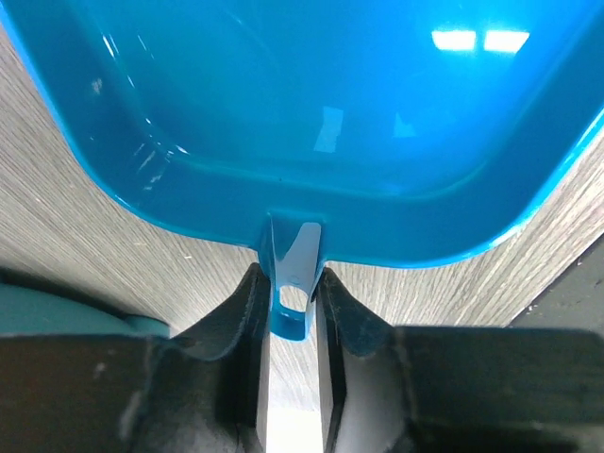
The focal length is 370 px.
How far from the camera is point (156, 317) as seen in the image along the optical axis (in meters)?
0.26

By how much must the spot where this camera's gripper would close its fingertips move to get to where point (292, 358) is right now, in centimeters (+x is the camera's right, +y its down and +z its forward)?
(-0.6, 9.4, 17.0)

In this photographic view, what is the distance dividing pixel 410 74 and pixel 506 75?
23 millimetres

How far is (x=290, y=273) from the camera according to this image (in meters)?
0.13

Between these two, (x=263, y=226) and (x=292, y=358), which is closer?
(x=263, y=226)

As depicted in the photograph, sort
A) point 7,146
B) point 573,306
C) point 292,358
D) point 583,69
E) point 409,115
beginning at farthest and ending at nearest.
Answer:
point 292,358 → point 573,306 → point 7,146 → point 409,115 → point 583,69

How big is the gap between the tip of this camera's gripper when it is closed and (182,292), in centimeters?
10.1

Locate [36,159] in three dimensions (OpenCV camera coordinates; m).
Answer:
(-0.096, -0.025, 0.131)

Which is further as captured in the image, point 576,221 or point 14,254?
point 14,254

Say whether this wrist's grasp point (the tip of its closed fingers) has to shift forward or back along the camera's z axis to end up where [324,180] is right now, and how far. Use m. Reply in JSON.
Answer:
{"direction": "back", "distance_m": 0.029}

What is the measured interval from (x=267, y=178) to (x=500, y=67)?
72 millimetres

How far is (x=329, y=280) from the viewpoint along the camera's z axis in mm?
123

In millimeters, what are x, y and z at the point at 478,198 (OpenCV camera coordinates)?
(49, -8, 103)

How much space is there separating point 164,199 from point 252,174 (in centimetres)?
2.9

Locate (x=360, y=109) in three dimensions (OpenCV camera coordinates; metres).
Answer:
(0.016, -0.033, 0.101)

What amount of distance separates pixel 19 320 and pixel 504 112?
240 mm

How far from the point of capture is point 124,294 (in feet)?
0.77

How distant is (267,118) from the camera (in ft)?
0.35

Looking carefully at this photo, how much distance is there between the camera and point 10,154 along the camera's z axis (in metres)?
0.13

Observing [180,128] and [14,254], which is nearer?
[180,128]

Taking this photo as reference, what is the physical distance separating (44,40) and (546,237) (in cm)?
16.9

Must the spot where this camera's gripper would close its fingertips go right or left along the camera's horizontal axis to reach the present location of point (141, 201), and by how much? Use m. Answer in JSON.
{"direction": "left", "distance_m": 0.044}

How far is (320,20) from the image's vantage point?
8.4 cm

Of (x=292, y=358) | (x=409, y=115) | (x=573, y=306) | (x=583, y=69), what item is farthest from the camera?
(x=292, y=358)

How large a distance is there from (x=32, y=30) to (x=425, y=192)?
10.7cm

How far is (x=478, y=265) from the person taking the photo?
16.5cm

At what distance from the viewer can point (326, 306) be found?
4.39 inches
